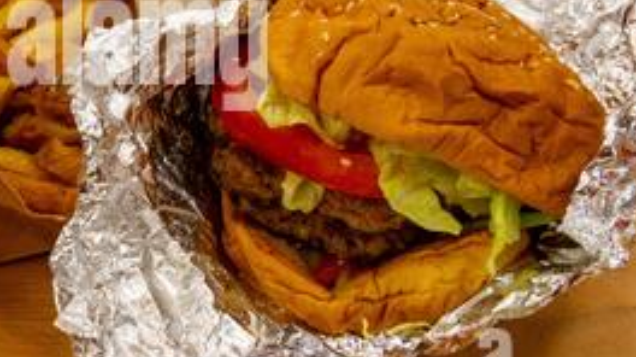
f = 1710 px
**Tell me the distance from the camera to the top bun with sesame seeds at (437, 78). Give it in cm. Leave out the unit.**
52.2

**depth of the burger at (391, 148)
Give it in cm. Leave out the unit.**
52.9

